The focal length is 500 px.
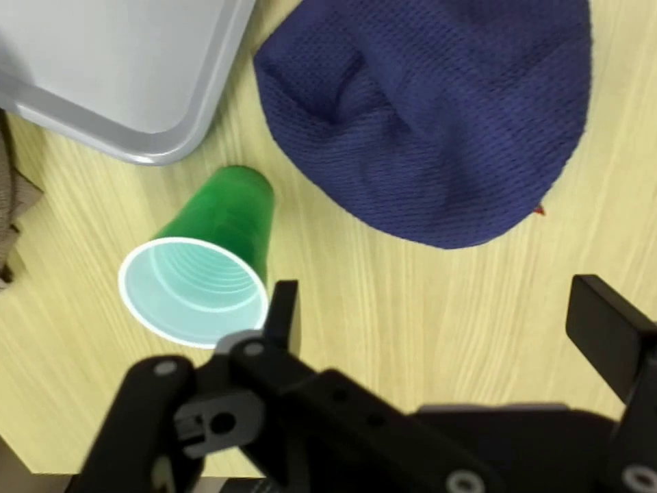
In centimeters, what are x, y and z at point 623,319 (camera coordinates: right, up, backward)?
(7.4, -1.8, -12.4)

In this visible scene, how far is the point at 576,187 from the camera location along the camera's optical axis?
37.2 cm

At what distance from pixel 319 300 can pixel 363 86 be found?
0.710 ft

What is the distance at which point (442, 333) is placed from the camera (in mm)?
477

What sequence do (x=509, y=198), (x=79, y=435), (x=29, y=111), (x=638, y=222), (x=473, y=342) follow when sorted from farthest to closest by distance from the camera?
1. (x=79, y=435)
2. (x=473, y=342)
3. (x=638, y=222)
4. (x=29, y=111)
5. (x=509, y=198)

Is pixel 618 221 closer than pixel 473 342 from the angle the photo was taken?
Yes

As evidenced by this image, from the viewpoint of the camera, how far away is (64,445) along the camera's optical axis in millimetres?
662

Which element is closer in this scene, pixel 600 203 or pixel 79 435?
pixel 600 203

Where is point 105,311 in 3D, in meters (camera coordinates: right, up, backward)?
(-0.222, -0.065, -0.503)

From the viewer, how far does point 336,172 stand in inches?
13.09

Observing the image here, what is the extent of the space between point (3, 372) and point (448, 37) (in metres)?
0.593

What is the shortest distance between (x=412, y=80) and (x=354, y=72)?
0.071 metres

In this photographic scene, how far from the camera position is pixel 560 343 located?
0.470 meters

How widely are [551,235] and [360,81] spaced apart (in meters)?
0.204

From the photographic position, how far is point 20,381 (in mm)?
584

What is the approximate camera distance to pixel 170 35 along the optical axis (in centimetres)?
33.1

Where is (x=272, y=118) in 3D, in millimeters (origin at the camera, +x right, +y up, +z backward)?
(-38, 85, -333)

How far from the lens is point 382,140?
0.323 meters

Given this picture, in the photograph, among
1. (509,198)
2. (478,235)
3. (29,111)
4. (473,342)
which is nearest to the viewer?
(509,198)

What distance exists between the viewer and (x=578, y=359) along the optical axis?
1.582 ft

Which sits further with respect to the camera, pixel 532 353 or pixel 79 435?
pixel 79 435

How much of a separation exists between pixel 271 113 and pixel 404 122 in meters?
0.093

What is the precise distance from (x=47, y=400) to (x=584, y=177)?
0.619 meters
